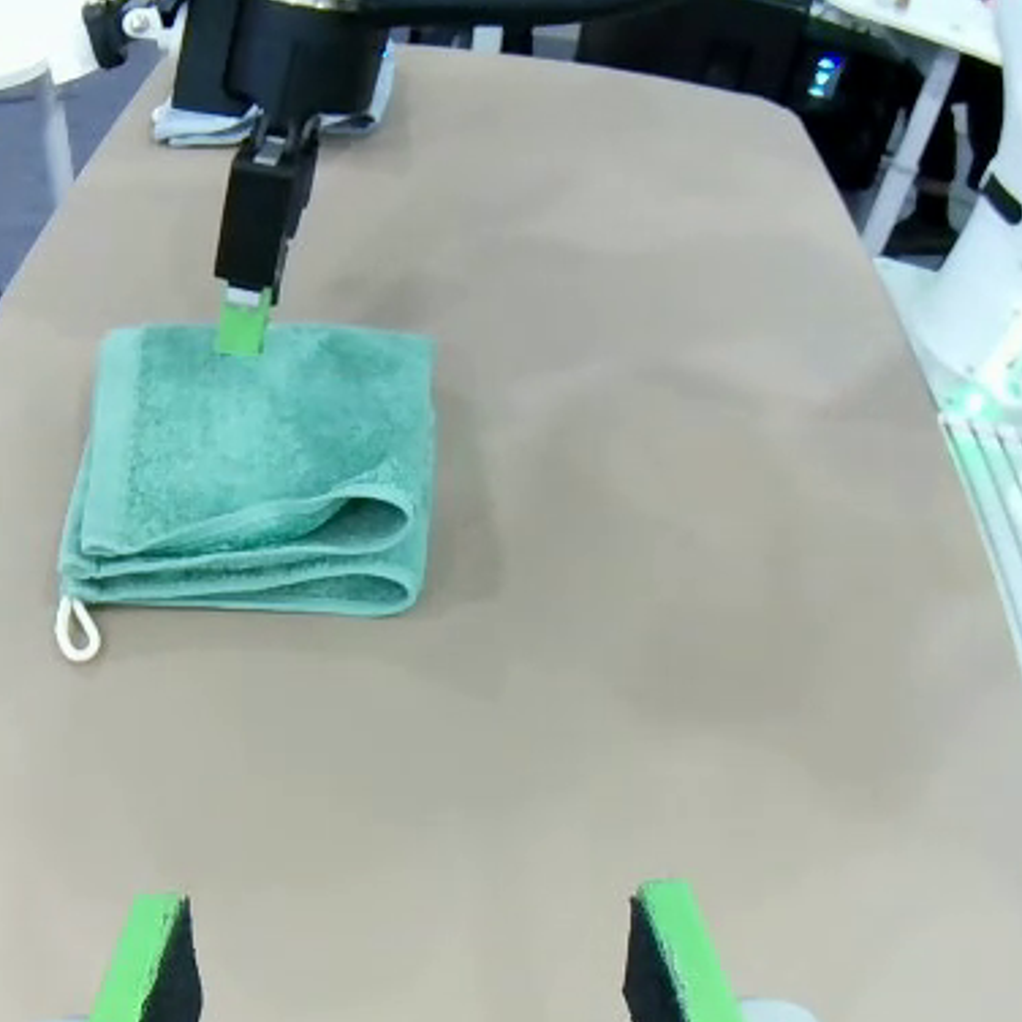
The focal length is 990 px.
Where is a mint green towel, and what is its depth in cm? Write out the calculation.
Location: (262, 479)
Edges: (74, 491), (430, 491)
Apparent span = 430 − 74 = 356 px
Actual span ≈ 17.2 cm
Distance = focal length × actual span ÷ apparent span = 990 × 17.2 ÷ 356 = 47.8 cm
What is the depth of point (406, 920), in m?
0.367
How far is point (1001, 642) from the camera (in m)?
0.462
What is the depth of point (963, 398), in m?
0.771
